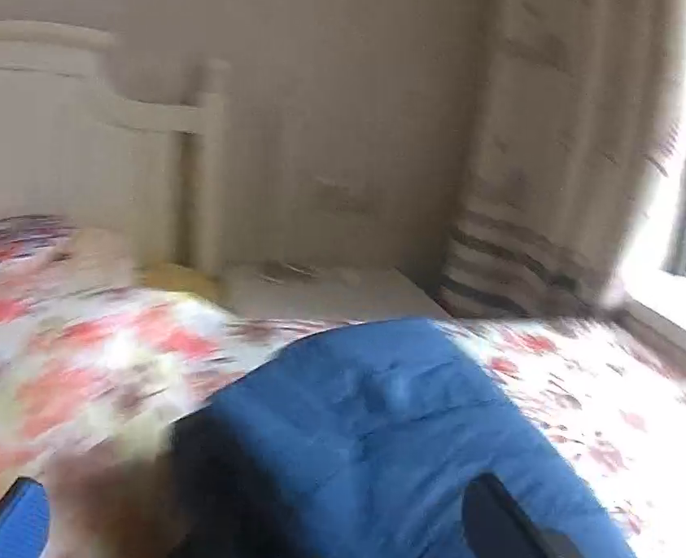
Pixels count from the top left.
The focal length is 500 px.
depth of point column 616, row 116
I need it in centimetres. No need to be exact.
86 centimetres or so.

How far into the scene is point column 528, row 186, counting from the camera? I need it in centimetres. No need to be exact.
The depth is 117 centimetres.

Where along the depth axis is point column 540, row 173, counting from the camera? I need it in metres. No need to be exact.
It's roughly 1.15 metres from the lens.

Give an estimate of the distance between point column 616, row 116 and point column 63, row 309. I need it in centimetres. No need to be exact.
Around 100 centimetres.

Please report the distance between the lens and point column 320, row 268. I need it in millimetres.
Close to 1382 millimetres.

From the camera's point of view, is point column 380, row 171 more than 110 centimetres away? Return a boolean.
True

